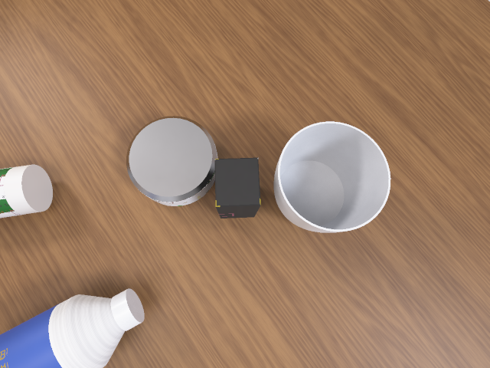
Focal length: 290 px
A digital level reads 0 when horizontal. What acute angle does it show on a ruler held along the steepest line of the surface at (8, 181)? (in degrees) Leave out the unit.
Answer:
8
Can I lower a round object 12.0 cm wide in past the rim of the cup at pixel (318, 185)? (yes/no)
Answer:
no
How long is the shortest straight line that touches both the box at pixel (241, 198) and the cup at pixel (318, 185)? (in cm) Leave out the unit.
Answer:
1.4
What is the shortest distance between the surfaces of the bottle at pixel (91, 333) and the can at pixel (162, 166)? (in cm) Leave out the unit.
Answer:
7.9
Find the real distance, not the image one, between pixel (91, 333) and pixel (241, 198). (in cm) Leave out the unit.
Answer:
15.1
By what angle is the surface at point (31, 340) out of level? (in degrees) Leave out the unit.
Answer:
26
